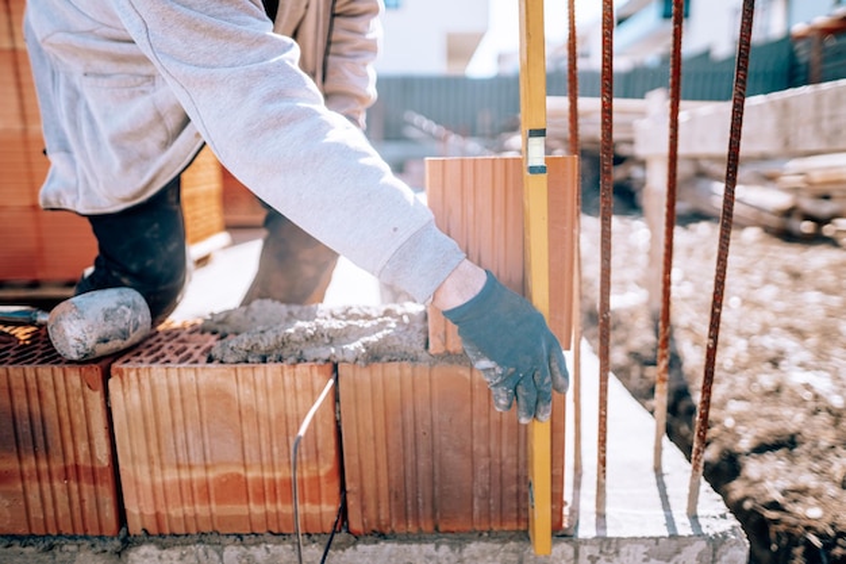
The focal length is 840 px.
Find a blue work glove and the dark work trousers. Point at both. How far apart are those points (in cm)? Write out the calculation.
Blue work glove: at (511, 349), depth ~ 97.3 cm
Dark work trousers: at (165, 257), depth ~ 139.3 cm
Gap across the image ~ 54.4 cm
Depth gap = 139.3 - 97.3 = 42.0 cm
Total distance = sqrt(gap across the image**2 + depth gap**2) = sqrt(54.4**2 + 42.0**2) = 68.7 cm
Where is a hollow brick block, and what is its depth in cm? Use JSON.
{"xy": [220, 441], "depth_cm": 111.7}
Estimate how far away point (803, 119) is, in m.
1.297
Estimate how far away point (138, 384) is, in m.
1.108
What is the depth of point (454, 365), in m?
1.089
